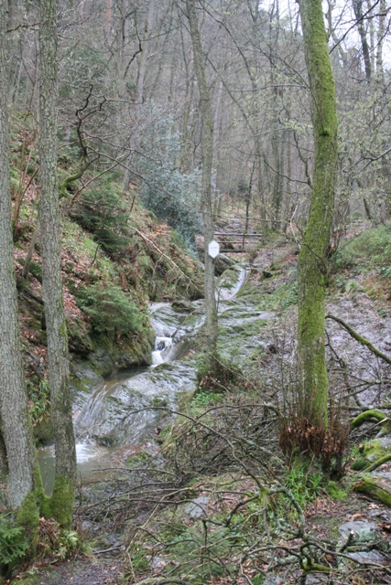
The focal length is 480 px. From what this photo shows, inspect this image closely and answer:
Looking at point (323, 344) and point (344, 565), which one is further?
point (323, 344)

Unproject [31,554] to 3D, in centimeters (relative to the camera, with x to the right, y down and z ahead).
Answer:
(-152, 244, 442)

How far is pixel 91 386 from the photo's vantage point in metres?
9.62

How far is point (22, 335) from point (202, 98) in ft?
18.2

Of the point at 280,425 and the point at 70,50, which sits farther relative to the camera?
the point at 70,50

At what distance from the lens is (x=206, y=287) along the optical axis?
30.0 ft

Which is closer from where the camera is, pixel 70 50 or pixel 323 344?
pixel 323 344

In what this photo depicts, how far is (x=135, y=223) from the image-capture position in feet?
52.3

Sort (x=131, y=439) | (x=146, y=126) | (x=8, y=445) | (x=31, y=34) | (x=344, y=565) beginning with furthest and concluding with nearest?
1. (x=146, y=126)
2. (x=31, y=34)
3. (x=131, y=439)
4. (x=8, y=445)
5. (x=344, y=565)

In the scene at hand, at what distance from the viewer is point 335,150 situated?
4.51 meters

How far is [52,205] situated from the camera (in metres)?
5.04

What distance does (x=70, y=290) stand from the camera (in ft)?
35.2

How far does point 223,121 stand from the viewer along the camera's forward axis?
115ft

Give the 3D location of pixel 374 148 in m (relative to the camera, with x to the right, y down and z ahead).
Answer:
(3.93, -3.16, 10.41)

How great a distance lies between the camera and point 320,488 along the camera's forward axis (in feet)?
14.0

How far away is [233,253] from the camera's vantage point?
89.2ft

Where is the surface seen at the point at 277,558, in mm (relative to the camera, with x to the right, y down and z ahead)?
(554, 1795, 3197)

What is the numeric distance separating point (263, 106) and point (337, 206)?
11769mm

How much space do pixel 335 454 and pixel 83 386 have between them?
6143mm

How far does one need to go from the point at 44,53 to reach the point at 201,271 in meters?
14.3

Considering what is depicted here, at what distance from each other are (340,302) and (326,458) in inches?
328

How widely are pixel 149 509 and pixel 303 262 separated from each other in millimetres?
3288

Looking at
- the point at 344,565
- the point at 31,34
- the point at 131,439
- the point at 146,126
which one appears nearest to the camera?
the point at 344,565
